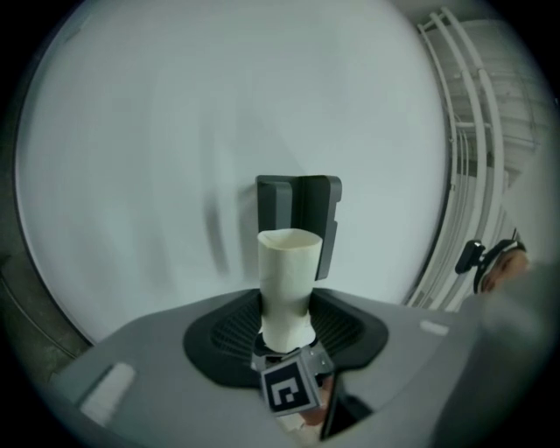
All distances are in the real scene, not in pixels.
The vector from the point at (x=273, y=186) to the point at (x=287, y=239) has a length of 0.082 m.
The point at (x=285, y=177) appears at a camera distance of 0.220 m.
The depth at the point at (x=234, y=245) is 0.232 m.
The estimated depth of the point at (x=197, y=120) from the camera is 0.158 m.
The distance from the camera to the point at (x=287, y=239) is 0.097 m.
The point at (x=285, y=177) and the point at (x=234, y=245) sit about 0.152 m from each other.
